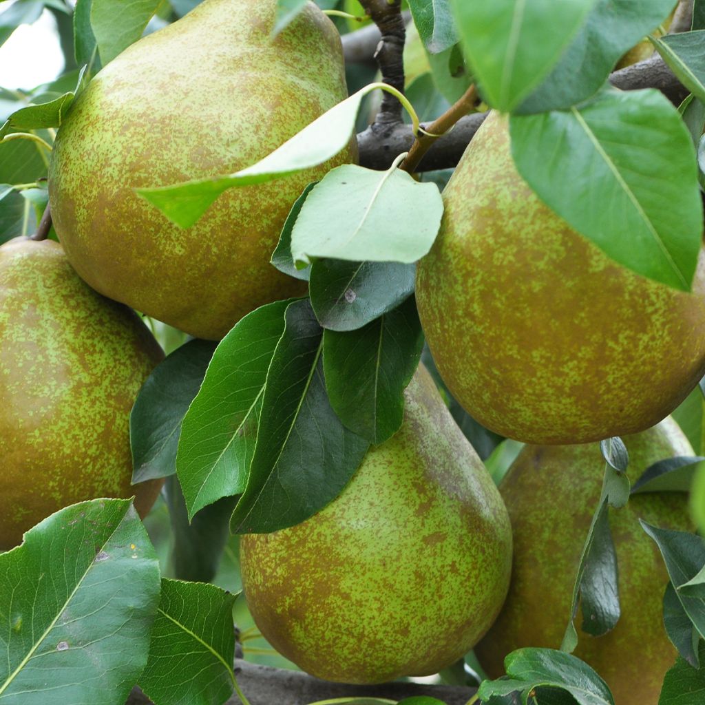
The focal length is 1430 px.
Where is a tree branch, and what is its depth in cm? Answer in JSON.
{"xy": [465, 131], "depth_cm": 45.0}
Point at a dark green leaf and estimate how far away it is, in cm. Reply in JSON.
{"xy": [296, 435], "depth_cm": 40.4}
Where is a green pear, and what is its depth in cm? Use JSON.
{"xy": [388, 558], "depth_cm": 41.7}
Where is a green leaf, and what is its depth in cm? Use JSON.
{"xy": [268, 168], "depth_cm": 30.8}
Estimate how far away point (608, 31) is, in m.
0.304
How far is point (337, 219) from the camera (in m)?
0.338
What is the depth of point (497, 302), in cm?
35.0
